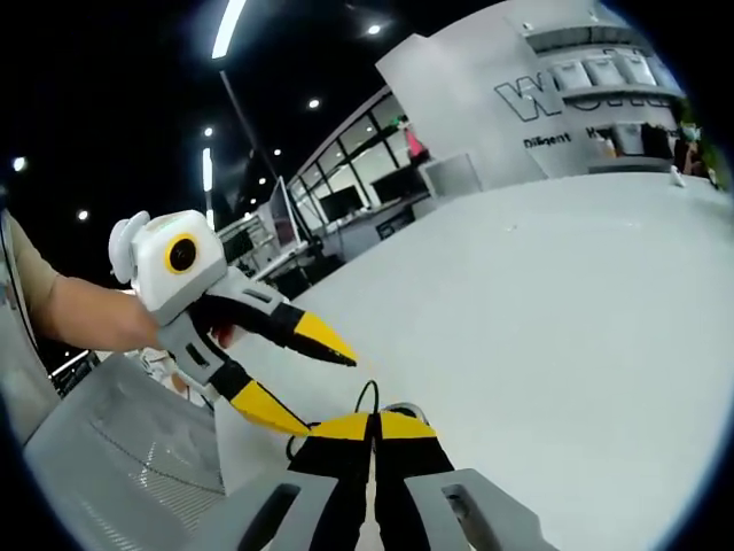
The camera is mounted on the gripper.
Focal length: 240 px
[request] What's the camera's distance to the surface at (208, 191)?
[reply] About 293.1 cm from the camera.
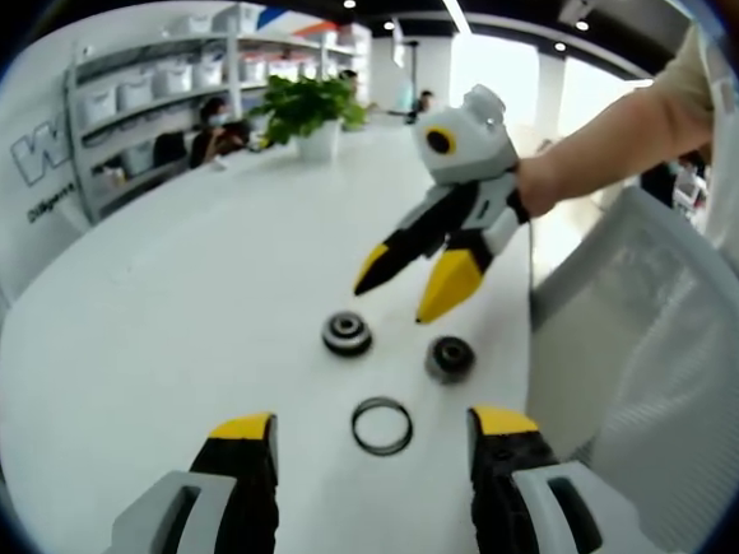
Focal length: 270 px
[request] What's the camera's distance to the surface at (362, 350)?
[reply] About 22.6 cm from the camera.
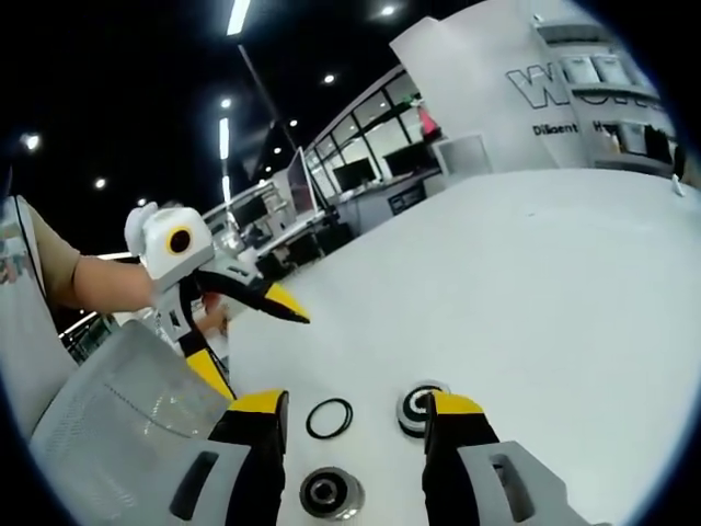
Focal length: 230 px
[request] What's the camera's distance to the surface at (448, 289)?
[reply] About 28.1 cm from the camera.
